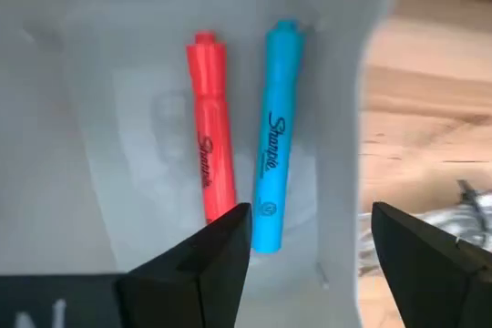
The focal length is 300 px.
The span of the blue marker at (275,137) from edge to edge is 0.6 inches.
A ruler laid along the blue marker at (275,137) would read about 4.6 inches.
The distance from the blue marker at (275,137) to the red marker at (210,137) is 1.3 inches.
